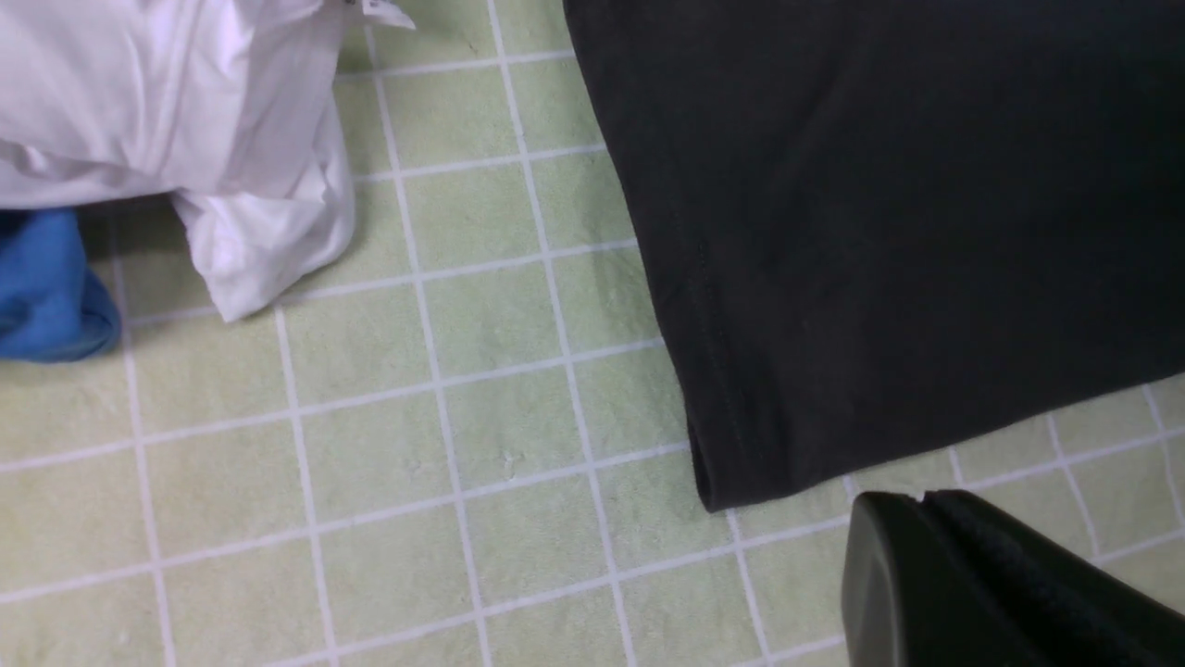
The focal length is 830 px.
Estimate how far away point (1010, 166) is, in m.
0.345
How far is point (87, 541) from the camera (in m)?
0.261
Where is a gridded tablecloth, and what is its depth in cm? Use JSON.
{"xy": [416, 417], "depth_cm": 29.0}
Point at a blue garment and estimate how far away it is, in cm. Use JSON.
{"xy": [46, 288], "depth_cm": 23.6}
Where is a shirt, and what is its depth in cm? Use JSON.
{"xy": [889, 232], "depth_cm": 32.6}
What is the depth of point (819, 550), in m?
0.312
